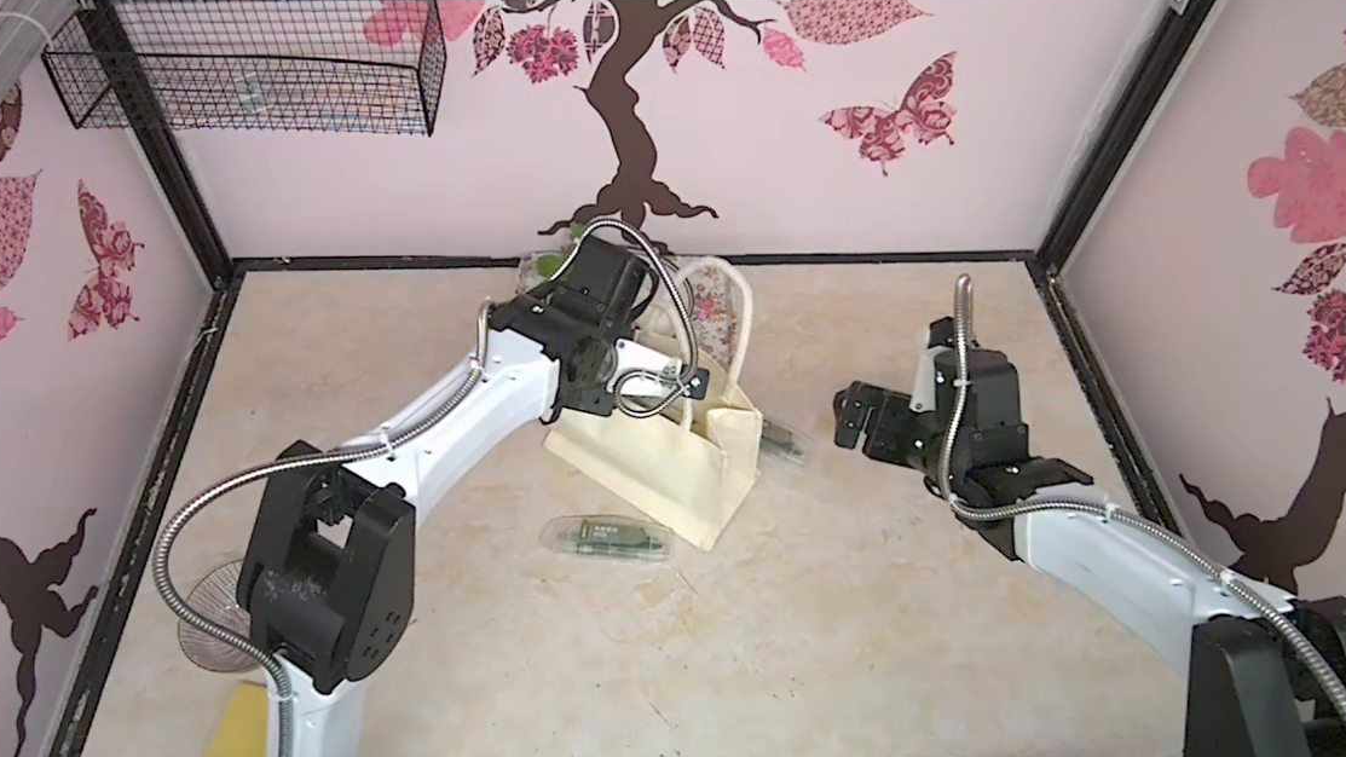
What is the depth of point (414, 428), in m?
0.558
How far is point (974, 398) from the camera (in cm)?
69.7
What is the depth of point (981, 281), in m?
1.218
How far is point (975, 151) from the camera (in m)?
1.173
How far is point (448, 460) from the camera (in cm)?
56.4
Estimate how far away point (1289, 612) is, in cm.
47.3
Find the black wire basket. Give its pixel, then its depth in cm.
(265, 21), 95.1 cm
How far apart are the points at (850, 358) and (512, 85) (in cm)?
55.3
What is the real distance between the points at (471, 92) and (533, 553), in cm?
55.9
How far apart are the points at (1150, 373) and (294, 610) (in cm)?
109.1
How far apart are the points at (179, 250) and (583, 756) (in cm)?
83.1
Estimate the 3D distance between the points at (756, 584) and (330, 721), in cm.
49.5
